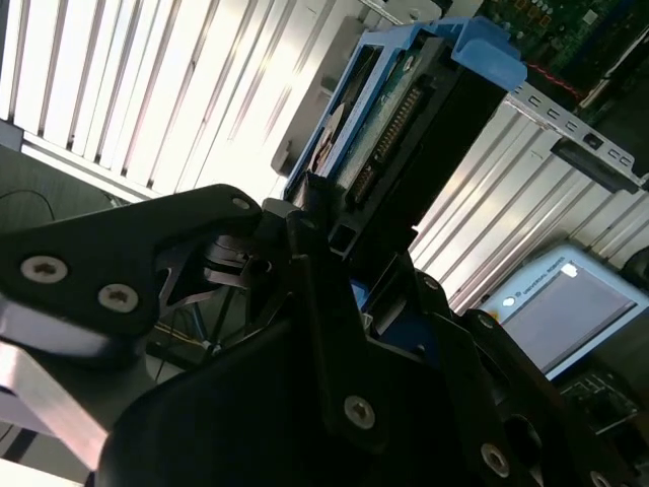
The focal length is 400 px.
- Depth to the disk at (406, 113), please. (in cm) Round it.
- Close to 12 centimetres.
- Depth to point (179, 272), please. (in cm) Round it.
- Close to 10 centimetres.
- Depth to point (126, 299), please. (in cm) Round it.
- Close to 7 centimetres.
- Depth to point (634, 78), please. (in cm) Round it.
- Close to 48 centimetres.
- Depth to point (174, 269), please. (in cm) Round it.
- Close to 9 centimetres.
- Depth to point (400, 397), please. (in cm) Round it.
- Close to 8 centimetres.
